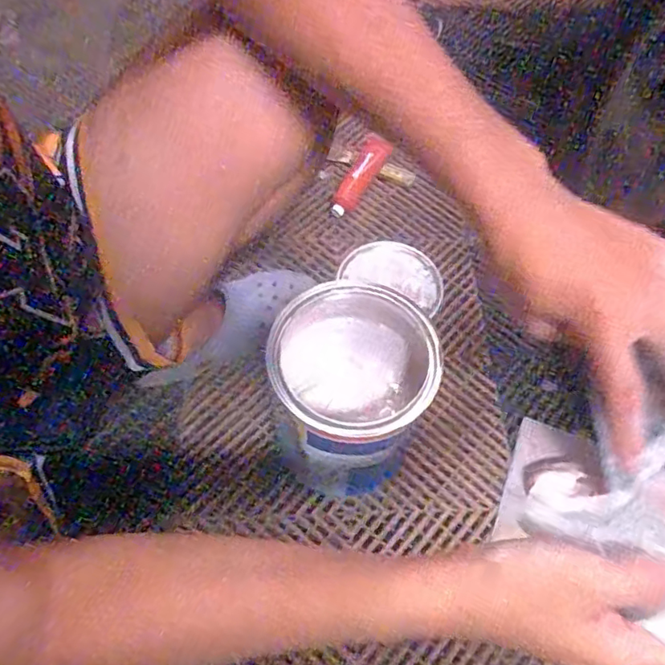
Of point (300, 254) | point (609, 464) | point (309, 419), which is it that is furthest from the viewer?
point (300, 254)

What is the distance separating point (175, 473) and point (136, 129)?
387 mm

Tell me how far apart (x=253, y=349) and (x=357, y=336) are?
0.162m

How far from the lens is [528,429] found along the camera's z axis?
37.9cm

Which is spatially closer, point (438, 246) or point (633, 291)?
point (633, 291)

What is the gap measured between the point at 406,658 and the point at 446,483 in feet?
0.623

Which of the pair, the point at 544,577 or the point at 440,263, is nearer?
the point at 544,577

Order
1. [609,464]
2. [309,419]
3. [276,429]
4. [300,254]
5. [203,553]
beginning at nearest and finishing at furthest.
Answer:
[609,464] → [203,553] → [309,419] → [276,429] → [300,254]

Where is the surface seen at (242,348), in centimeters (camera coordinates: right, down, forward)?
(-11.3, 2.1, 71.7)

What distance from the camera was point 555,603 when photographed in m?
0.277

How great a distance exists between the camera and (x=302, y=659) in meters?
0.582

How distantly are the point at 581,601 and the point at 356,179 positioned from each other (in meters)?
0.730

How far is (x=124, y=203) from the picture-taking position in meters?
0.496

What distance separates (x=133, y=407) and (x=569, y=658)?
21.56 inches

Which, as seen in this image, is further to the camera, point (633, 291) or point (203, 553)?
point (203, 553)

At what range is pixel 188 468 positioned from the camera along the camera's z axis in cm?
67.0

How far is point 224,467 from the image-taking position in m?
0.675

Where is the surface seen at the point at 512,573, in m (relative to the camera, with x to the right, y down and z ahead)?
(0.090, 0.121, 0.284)

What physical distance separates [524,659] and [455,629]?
37.7cm

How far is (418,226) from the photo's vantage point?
869 millimetres

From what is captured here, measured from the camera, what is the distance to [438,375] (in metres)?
0.529

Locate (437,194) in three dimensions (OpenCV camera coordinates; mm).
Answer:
(163, -214, 881)

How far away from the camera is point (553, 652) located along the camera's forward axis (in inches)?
10.97
